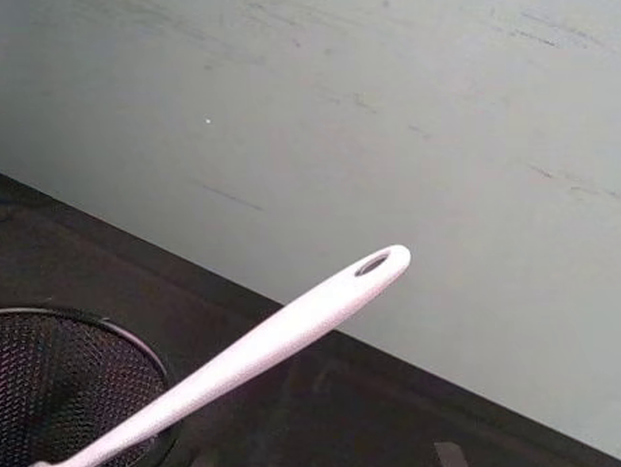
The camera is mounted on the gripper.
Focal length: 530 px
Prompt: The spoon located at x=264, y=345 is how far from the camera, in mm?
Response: ~149 mm.

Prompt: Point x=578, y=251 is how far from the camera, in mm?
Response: ~668 mm.

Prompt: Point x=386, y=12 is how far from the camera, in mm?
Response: ~645 mm.

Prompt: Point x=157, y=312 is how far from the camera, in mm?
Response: ~377 mm.

